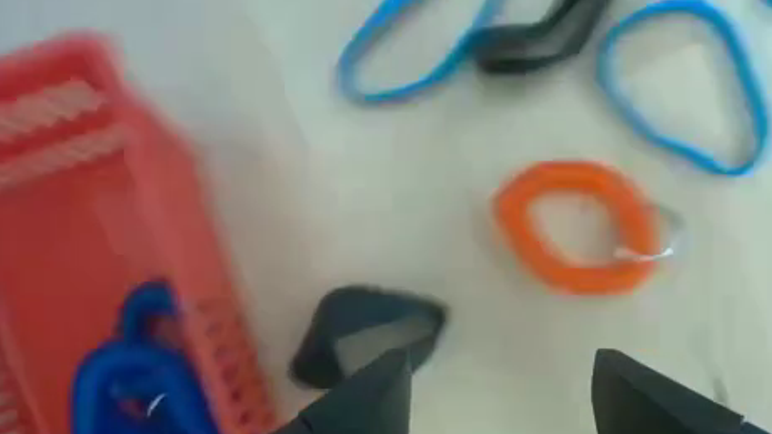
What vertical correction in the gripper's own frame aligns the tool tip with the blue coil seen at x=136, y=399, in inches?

1.8 inches down.

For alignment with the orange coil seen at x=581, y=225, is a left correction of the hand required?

No.

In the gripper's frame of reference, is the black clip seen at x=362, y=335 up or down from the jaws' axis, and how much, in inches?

0.9 inches down.

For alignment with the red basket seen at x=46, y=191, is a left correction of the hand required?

Yes.

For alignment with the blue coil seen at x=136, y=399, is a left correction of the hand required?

Yes.

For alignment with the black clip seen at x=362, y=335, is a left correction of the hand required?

Yes.

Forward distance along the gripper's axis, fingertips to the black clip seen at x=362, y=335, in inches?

2.6 inches.

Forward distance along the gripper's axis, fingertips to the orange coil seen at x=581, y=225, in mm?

91 millimeters.

